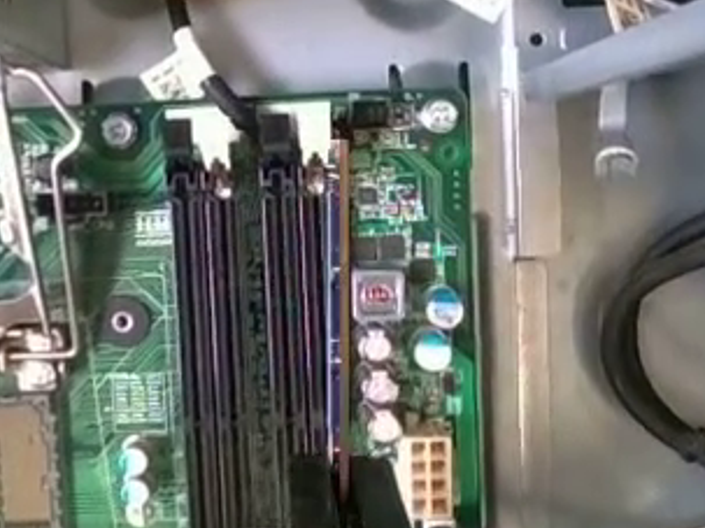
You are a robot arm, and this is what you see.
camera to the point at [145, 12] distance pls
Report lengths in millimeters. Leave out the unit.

210

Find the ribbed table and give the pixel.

Not in the image.

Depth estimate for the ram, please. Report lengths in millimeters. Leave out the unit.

201

